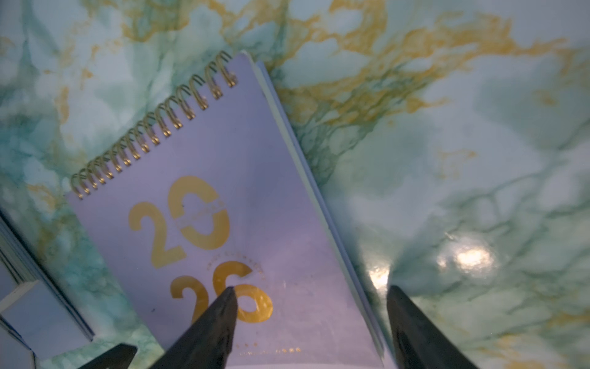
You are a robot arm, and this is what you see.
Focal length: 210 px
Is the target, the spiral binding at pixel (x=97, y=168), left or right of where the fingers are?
Left, that's it.
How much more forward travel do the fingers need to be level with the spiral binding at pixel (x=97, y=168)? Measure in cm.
Approx. 5.1 cm.
